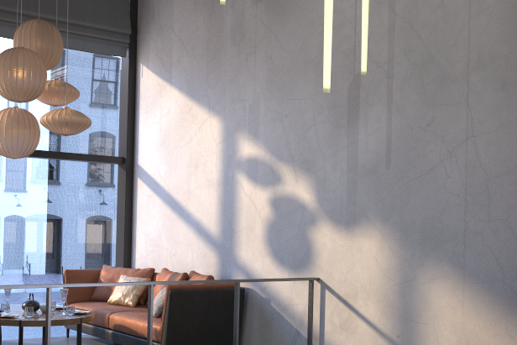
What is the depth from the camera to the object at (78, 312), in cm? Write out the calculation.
Edges: (61, 313), (91, 311)
Real span across the line of sight ≈ 26.7 cm
Span in pixels = √((91 − 61)² + (313 − 311)²) = 30 px
Focal length ≈ 740 px
Distance = focal length × real span / span in pixels = 740 × 26.7 / 30 = 658.6 cm
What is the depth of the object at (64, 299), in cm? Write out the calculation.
Edges: (64, 287), (64, 314)
Real span across the line of sight ≈ 23.7 cm
Span in pixels = 314 − 287 = 27 px
Distance = focal length × real span / span in pixels = 740 × 23.7 / 27 = 649.6 cm
